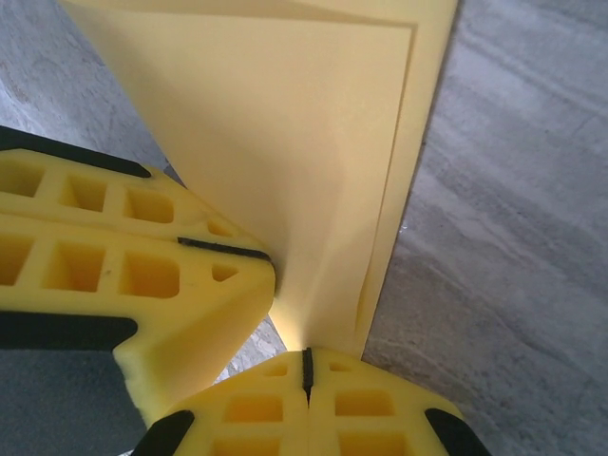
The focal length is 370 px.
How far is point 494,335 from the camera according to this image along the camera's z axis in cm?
6.5

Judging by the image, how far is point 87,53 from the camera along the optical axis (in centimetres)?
11.0

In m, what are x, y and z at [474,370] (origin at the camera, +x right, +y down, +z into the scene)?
(0.032, 0.027, 0.069)

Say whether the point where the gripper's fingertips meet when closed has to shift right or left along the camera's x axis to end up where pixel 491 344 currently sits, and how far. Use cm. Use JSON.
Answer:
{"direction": "right", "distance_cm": 3.2}

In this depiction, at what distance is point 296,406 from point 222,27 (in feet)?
0.241

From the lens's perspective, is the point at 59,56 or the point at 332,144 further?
the point at 59,56

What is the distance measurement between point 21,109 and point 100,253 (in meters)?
0.128

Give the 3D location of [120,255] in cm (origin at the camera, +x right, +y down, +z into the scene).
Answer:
(-3.3, 0.5, 6.7)

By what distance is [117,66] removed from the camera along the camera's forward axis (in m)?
0.092

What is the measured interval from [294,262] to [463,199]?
40 mm

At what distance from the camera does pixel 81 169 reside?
78 mm

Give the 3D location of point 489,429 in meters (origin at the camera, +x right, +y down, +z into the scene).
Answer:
(0.036, 0.039, 0.071)

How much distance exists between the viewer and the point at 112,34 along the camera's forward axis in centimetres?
8.7

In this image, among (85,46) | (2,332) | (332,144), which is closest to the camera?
(2,332)

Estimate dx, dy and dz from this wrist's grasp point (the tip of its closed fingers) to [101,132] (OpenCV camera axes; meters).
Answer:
(-0.068, -0.067, 0.027)

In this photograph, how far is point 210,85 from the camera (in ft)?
0.261

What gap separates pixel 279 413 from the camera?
0.071 meters

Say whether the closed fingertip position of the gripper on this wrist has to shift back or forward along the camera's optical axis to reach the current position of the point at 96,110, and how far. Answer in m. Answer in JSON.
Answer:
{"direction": "forward", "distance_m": 0.024}

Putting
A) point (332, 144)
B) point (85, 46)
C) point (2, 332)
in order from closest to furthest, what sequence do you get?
point (2, 332), point (332, 144), point (85, 46)

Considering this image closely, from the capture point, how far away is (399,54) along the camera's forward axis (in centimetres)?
5.8

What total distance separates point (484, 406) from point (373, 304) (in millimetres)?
28

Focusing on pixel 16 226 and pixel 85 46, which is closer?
pixel 16 226

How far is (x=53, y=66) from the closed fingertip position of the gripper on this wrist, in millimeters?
129

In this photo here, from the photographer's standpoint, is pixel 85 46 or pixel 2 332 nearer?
pixel 2 332

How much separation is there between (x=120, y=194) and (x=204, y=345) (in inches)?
1.44

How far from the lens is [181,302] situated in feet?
0.213

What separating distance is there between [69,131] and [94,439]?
111 mm
